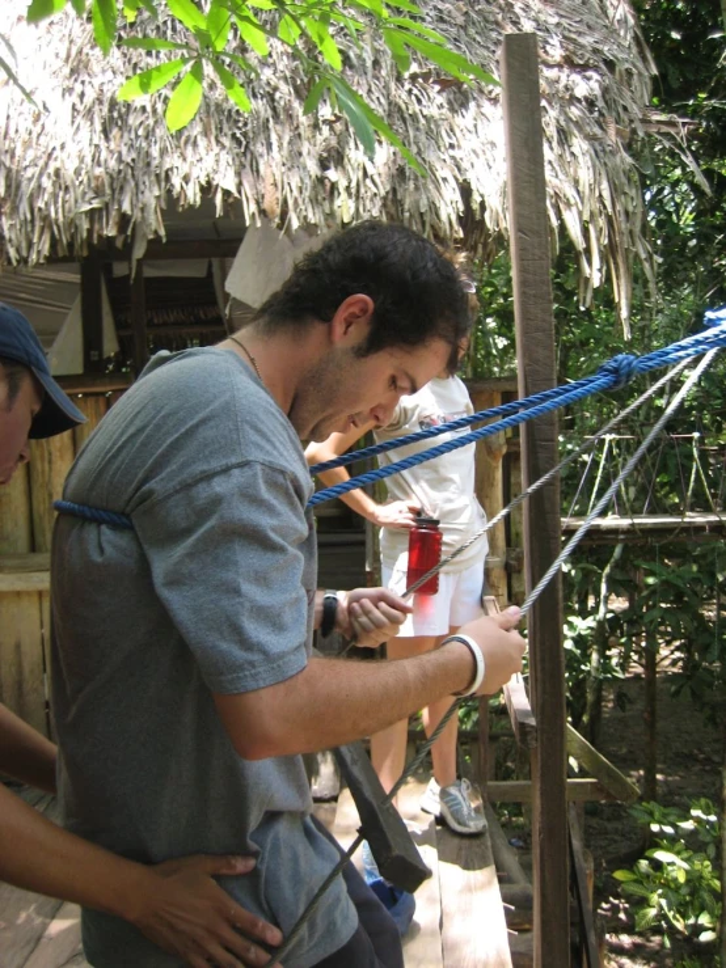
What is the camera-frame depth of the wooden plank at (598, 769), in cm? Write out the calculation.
Edge pixels: (566, 733), (636, 800)
Real size across the line of sight ~ 32.3 cm
Size in the image = sqrt((636 - 566)**2 + (800 - 733)**2) = 97 px
Focal length ~ 890 px
Distance = focal length * real size / size in the image = 890 * 32.3 / 97 = 296.4 cm
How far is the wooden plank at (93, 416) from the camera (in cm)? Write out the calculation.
Edge pixels: (80, 394), (78, 452)
Real size across the line of sight ~ 27.1 cm
Size in the image = sqrt((80 - 78)**2 + (452 - 394)**2) = 58 px
Distance = focal length * real size / size in the image = 890 * 27.1 / 58 = 415.8 cm
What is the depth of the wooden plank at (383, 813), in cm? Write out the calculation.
Edge pixels: (337, 748), (414, 892)
Real size across the line of sight ~ 25.2 cm
Size in the image = sqrt((414 - 337)**2 + (892 - 748)**2) = 163 px
Distance = focal length * real size / size in the image = 890 * 25.2 / 163 = 137.6 cm
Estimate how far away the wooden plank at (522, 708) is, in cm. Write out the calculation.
Edge pixels: (511, 678), (531, 750)
Real size across the line of sight ~ 17.1 cm
Size in the image = sqrt((531 - 511)**2 + (750 - 678)**2) = 75 px
Distance = focal length * real size / size in the image = 890 * 17.1 / 75 = 202.9 cm
